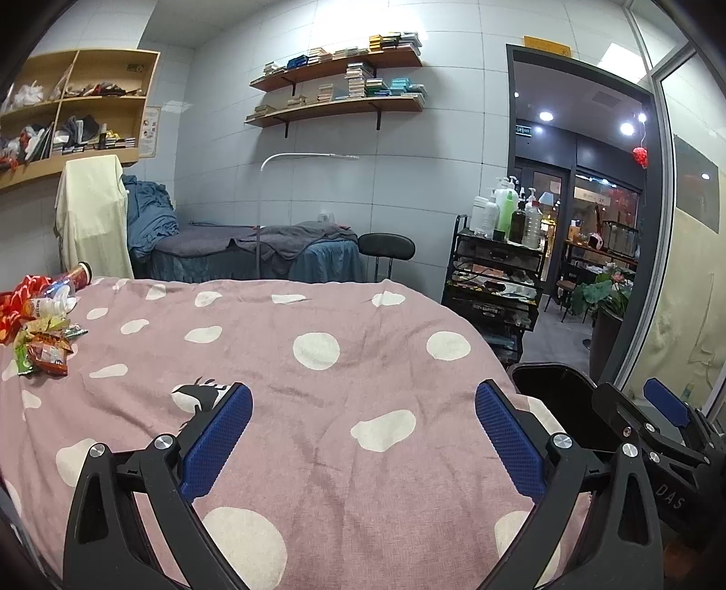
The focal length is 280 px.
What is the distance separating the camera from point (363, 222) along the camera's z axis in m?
1.58

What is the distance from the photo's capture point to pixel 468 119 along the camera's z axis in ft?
3.76

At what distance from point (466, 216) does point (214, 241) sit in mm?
1273

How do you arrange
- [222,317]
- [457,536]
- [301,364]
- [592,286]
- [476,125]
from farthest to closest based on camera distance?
[592,286] > [476,125] > [222,317] > [301,364] > [457,536]

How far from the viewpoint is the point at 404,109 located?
4.081 ft

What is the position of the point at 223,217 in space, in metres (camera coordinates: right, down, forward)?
(-1.183, -0.738, 2.054)

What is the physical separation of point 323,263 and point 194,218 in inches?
75.81

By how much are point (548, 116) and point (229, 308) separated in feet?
15.25

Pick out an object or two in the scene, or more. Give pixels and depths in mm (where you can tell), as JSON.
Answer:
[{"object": "red bag", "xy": [21, 295]}, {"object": "black stool", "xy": [386, 248], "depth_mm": 1440}, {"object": "black cart", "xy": [495, 282], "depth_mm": 796}, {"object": "bedspread", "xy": [318, 386], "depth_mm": 337}, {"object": "plastic bottle", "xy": [50, 305]}, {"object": "red can", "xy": [80, 275]}]

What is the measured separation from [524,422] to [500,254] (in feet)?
3.09

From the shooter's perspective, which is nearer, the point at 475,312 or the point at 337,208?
the point at 475,312

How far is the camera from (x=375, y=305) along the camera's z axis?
498 mm

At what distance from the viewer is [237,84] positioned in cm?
161.2

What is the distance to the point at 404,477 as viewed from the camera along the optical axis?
178 mm

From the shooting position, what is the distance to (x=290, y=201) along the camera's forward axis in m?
1.74

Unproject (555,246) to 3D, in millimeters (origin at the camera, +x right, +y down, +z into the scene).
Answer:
(2984, -909, 3546)

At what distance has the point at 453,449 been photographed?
20.3 cm

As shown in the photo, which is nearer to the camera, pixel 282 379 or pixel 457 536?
pixel 457 536
